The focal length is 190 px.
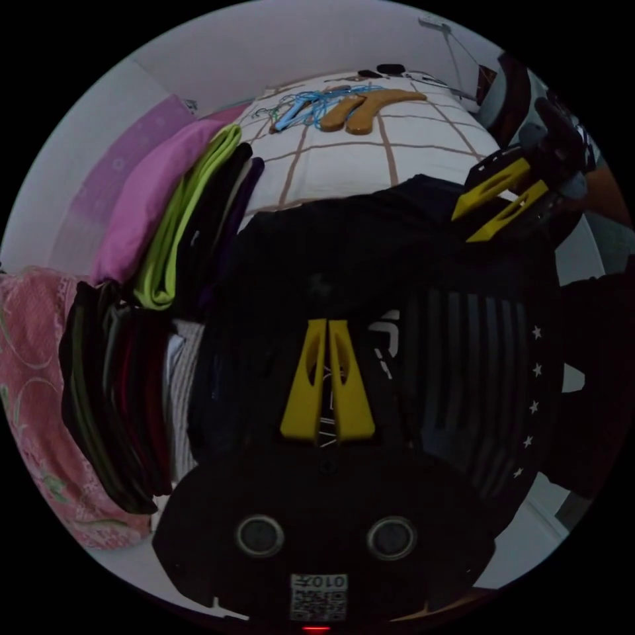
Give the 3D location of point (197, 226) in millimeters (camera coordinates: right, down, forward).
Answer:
(-185, -148, 222)

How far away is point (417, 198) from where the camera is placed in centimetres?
21.3

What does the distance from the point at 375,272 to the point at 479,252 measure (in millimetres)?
155

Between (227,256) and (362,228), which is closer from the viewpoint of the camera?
(362,228)

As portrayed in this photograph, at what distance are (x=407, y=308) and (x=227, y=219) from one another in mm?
337

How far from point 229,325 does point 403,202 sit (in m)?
0.315

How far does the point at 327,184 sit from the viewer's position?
282 millimetres

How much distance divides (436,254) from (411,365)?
14.3cm

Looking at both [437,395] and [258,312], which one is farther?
[258,312]

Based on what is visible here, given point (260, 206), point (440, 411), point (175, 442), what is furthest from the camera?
point (260, 206)

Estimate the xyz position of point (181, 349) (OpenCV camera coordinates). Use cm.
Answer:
(-22.8, 4.2, 25.5)

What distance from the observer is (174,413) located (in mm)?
231

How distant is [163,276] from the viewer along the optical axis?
208 mm

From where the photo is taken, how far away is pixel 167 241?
0.196m

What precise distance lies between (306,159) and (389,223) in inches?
10.80

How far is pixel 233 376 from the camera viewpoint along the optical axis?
24.9 centimetres

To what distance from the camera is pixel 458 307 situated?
0.186 metres

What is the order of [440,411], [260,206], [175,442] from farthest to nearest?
[260,206], [175,442], [440,411]

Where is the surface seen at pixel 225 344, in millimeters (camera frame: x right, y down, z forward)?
(-142, 30, 260)

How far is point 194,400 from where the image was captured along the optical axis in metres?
0.256

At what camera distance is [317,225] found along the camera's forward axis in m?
0.266

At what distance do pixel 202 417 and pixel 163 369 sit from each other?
0.101 meters
